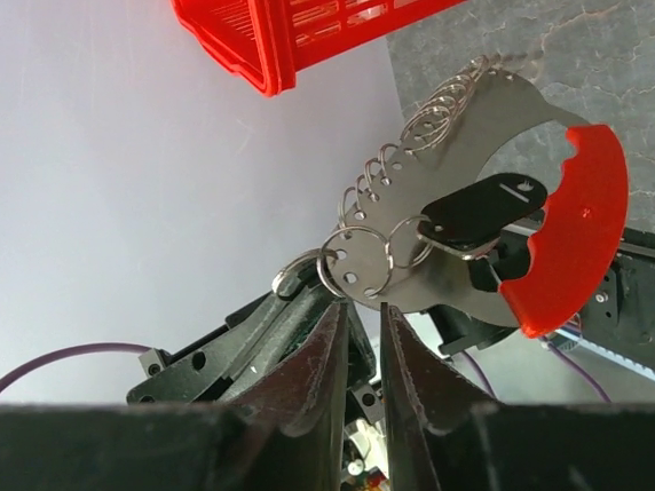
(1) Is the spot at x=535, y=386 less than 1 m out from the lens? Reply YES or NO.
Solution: YES
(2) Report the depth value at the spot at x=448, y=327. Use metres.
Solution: 0.475 m
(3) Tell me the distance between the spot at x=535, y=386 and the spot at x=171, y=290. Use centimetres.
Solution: 51.3 cm
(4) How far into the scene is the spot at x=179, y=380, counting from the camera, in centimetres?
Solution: 20.9 cm
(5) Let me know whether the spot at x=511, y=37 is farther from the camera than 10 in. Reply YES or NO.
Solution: YES
